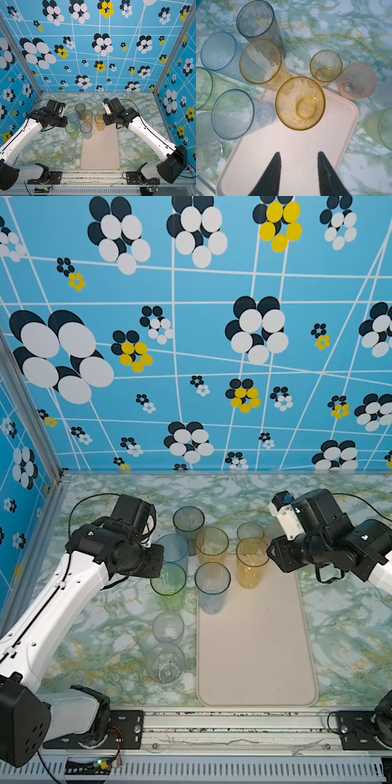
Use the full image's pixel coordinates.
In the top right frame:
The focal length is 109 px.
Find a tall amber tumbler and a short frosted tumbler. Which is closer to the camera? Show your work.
Tall amber tumbler: pixel (300, 103), depth ≈ 31.5 cm
Short frosted tumbler: pixel (201, 127), depth ≈ 27.0 cm
Comparison: 27.0 < 31.5
Closer to the camera: short frosted tumbler
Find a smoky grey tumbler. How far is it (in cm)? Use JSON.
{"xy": [255, 20], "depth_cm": 26.1}
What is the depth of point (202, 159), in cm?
26.5
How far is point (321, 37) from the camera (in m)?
0.350
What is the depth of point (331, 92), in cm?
30.4
